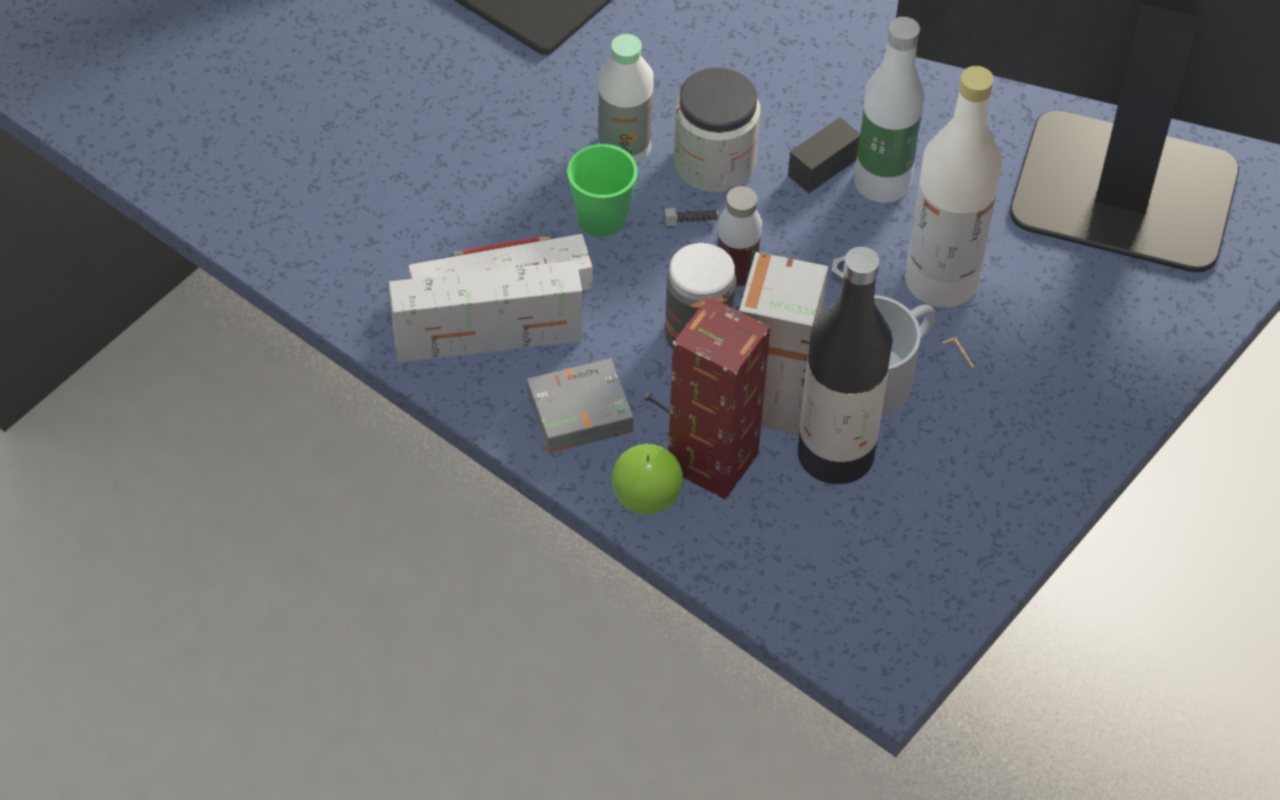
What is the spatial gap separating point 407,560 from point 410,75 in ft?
2.478

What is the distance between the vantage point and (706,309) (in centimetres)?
246.0

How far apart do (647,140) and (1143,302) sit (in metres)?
0.541

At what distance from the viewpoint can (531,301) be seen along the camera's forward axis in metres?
2.629

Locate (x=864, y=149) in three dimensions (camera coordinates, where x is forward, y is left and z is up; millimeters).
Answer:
(2762, -231, 258)

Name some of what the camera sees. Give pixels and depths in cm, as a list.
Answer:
- monitor [1148,87]: 264.7 cm
- block [823,155]: 279.3 cm

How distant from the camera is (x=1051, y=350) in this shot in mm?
2700

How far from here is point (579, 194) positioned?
8.916ft

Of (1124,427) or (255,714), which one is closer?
(1124,427)

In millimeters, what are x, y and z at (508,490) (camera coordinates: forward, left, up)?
(3476, 170, -117)

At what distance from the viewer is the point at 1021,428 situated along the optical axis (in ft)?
8.671

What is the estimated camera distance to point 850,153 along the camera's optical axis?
282.1cm

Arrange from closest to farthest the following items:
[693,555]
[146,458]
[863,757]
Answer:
1. [693,555]
2. [863,757]
3. [146,458]

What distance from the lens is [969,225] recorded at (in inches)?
103.35

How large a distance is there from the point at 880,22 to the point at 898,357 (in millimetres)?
463

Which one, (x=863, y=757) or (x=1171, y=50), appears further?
(x=863, y=757)

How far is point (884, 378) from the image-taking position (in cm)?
248.9

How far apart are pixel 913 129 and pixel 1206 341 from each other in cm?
36.5
